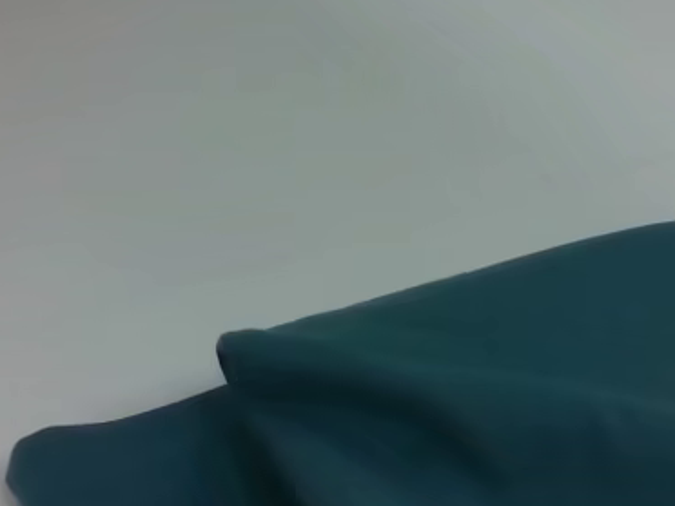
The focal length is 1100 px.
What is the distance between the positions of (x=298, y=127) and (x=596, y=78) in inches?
6.64

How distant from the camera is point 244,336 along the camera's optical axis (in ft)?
1.059

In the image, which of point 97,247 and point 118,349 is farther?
point 97,247

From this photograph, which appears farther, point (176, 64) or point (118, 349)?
point (176, 64)

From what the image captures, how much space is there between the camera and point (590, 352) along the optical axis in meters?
0.371

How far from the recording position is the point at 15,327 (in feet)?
1.230

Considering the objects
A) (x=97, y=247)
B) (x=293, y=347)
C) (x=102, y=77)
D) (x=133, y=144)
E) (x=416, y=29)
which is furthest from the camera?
(x=416, y=29)

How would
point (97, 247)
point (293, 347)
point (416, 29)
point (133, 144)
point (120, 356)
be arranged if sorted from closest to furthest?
point (293, 347) < point (120, 356) < point (97, 247) < point (133, 144) < point (416, 29)

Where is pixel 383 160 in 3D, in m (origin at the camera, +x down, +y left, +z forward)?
(-0.041, -0.021, 0.498)

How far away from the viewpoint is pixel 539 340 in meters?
0.374

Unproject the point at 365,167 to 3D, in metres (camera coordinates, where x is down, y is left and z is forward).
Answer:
(-0.038, -0.012, 0.492)

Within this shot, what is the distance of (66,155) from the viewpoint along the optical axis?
1.619ft

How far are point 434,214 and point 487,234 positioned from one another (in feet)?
0.082

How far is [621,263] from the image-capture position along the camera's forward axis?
42.4cm

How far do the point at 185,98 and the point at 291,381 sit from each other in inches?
10.81

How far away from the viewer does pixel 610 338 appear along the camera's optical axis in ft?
1.245

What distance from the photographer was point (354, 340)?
0.331m

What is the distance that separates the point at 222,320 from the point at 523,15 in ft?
1.207

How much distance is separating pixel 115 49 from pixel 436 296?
0.307 m

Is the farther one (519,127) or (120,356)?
(519,127)

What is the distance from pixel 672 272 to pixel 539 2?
32.2 centimetres

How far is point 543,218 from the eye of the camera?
0.455 meters

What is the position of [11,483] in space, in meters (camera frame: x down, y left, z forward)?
(0.064, 0.091, 0.303)
